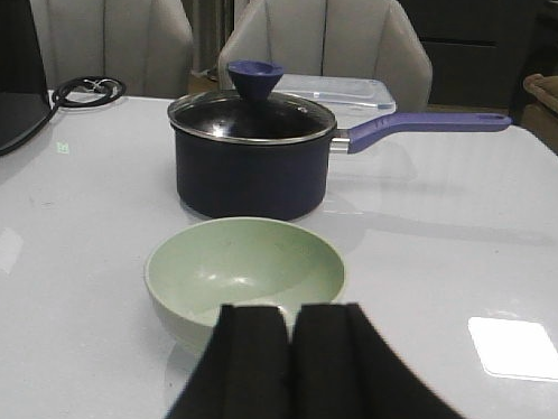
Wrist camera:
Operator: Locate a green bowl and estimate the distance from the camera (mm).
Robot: (244, 275), 440 millimetres
